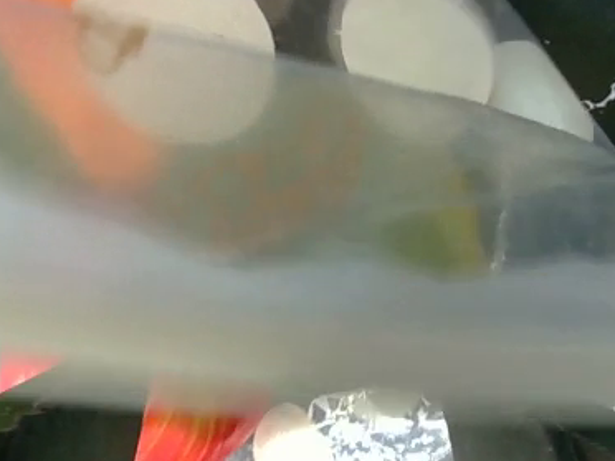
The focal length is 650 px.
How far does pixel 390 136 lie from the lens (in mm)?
132

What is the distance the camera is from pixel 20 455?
8.1cm

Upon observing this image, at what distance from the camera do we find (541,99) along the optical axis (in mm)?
132

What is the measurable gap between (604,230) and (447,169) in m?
0.032

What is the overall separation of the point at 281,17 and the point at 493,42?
4.6 centimetres

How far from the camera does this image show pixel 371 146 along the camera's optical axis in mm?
131

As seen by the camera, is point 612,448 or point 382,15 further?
point 382,15

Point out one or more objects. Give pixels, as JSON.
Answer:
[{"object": "zip strip", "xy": [258, 321]}]

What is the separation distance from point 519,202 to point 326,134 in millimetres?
40

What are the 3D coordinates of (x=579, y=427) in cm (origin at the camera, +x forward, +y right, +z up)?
(8.6, 3.6, -2.6)

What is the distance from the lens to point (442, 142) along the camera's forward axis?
0.132m

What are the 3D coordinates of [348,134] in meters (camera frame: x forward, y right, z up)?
(0.132, 0.008, 0.019)

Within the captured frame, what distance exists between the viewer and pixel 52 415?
0.310ft

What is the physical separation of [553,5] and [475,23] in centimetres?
1.6

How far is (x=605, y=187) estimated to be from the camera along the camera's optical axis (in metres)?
0.127

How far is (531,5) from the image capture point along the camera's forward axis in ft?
0.421

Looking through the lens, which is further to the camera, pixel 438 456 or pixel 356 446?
pixel 356 446
